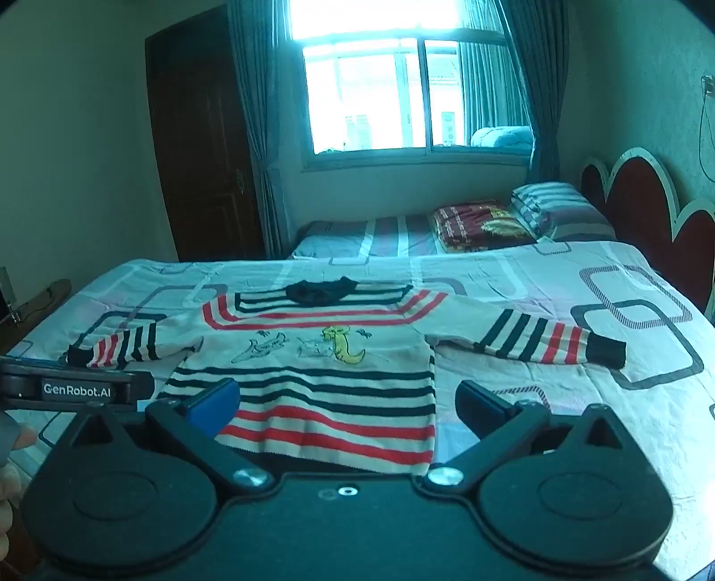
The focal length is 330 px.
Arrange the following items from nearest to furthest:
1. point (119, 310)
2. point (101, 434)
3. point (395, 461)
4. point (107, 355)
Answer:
point (101, 434) < point (395, 461) < point (107, 355) < point (119, 310)

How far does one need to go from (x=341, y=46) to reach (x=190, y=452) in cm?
258.9

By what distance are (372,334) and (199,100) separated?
236.5 cm

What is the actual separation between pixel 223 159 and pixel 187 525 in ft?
8.399

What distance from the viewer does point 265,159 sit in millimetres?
2034

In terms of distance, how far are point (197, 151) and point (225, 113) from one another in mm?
366

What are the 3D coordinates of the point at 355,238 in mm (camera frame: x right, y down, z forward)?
(33, -397, 1976)

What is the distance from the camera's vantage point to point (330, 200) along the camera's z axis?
7.392 ft

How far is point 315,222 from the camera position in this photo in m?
2.272

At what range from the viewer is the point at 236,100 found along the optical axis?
6.341 ft

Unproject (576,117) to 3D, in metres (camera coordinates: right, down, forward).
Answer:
(1.593, -1.317, 1.668)

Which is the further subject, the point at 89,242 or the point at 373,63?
the point at 373,63

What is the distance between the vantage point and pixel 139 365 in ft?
1.813

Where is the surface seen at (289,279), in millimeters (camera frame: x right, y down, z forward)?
(-157, -65, 855)

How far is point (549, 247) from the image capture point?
0.829 m

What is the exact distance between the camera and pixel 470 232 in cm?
157.8

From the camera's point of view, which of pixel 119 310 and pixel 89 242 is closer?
pixel 119 310

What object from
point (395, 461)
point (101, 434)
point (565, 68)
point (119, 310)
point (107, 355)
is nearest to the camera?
point (101, 434)

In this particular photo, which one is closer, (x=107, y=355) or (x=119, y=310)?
(x=107, y=355)

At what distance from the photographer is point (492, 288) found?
2.336ft

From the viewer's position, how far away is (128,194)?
196.1 cm

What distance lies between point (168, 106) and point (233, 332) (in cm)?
239.0

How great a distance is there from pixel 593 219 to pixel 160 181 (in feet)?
9.945
